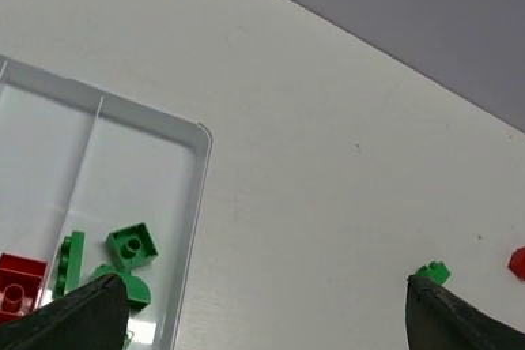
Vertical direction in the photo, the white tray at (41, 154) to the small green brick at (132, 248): down.
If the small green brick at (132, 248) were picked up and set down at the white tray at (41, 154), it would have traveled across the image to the left.
